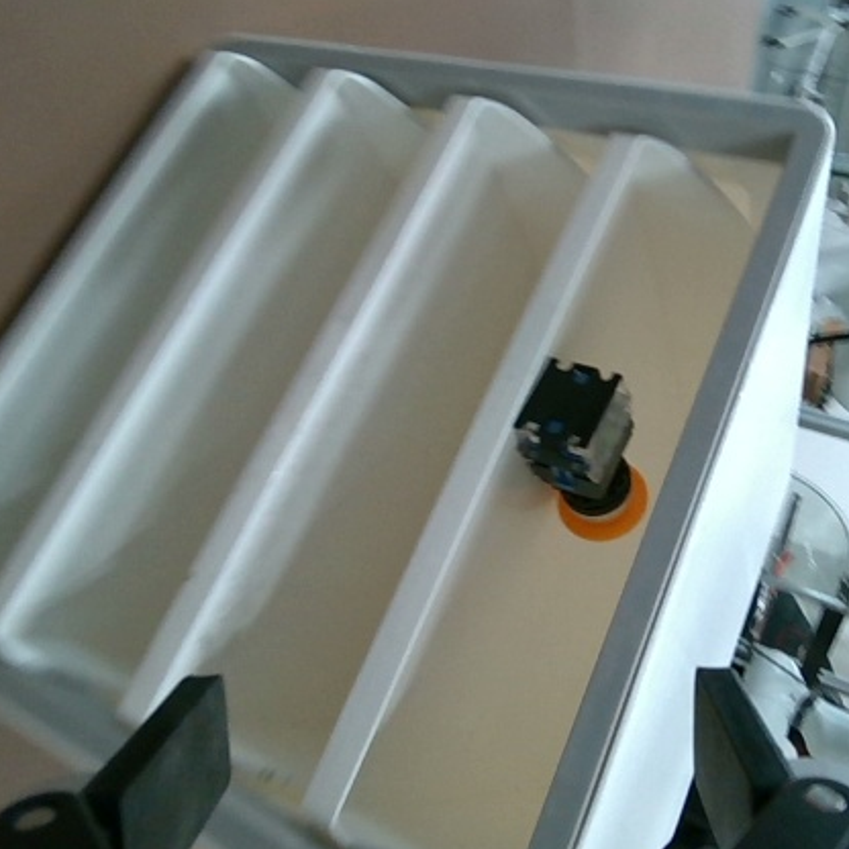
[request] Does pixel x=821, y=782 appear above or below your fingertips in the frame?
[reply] below
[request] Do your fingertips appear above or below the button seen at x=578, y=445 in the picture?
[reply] below
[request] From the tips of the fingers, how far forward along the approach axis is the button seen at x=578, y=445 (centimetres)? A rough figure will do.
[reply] 10 cm
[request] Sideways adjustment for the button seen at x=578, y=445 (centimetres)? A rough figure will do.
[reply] right by 3 cm
